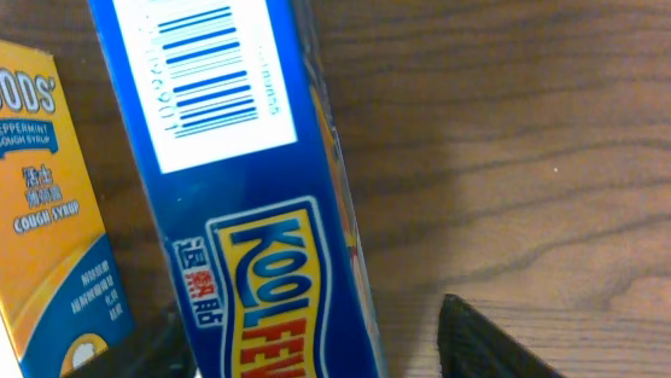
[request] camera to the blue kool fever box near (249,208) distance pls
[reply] 5.2 cm.
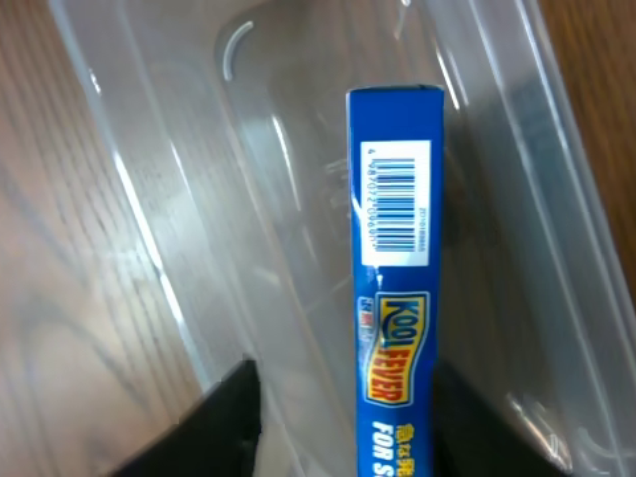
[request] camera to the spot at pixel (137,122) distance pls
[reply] 24.1 cm.
